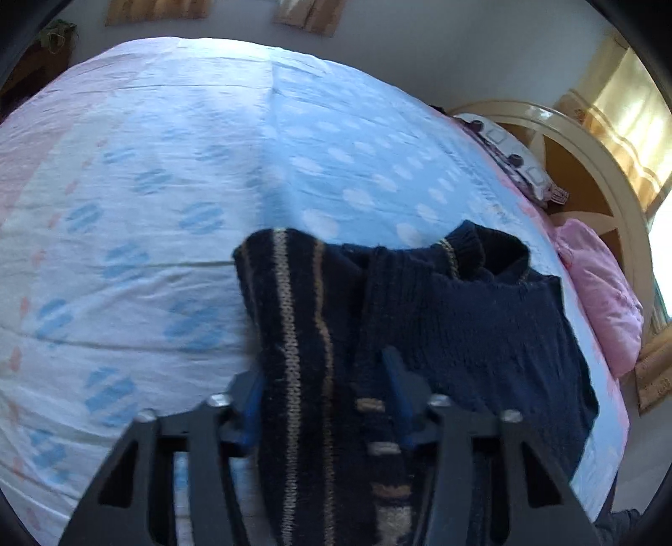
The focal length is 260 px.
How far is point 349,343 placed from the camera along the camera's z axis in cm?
11.0

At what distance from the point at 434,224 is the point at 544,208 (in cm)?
98.2

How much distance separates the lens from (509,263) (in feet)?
0.775

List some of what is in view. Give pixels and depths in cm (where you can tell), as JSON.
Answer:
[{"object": "navy knitted sweater", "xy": [483, 318], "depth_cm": 15.6}, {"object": "pink pillow", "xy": [600, 294]}, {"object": "cream headboard", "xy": [587, 159]}, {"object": "bed sheet", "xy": [210, 167], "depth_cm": 16.0}]

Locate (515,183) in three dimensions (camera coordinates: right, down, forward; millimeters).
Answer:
(748, -416, 775)

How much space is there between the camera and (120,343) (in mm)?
85

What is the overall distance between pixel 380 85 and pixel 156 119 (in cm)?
84.8

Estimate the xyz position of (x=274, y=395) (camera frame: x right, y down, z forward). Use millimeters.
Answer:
(-21, 41, 89)

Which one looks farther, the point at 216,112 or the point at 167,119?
the point at 216,112

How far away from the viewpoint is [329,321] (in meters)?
0.107

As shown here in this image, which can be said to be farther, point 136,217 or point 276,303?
point 136,217

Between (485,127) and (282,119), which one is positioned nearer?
(282,119)

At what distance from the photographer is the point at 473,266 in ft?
0.659

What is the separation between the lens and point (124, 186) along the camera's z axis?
0.397ft

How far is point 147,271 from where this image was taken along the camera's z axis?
0.107 metres

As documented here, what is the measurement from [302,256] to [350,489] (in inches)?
3.91

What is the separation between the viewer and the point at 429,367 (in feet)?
0.401

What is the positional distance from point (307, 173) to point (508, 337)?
0.210 m
